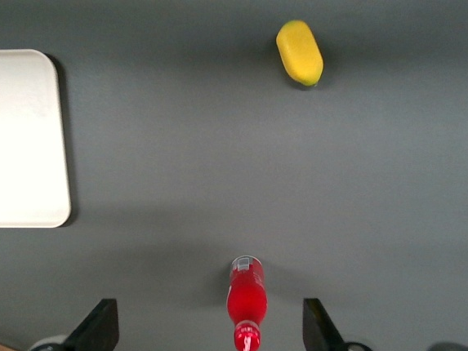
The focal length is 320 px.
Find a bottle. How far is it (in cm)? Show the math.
Location: (247, 304)
Edge pixels: (227, 305), (266, 305)
Size in the image = 266 - 227 = 39 px
Actual size ≈ 4.8 cm
Depth = focal length * actual size / size in the image = 320 * 4.8 / 39 = 39.4 cm
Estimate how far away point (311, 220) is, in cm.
49.0
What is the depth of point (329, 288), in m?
0.51
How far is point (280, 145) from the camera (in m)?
0.47
